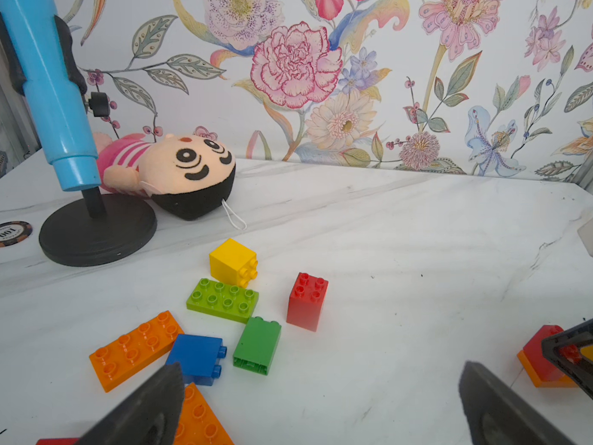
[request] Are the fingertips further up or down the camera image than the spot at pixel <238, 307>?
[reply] Down
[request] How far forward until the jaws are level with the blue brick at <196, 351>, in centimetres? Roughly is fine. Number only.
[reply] 10
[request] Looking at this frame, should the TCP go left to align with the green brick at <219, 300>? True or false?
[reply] True
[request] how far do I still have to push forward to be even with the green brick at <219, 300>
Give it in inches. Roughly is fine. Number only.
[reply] 6
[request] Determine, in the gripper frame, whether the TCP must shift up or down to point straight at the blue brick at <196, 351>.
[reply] down
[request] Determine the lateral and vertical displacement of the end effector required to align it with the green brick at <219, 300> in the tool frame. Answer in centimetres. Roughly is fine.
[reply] 10 left, then 11 down
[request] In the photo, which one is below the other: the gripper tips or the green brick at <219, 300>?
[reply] The gripper tips
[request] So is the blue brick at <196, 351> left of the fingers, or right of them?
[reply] left
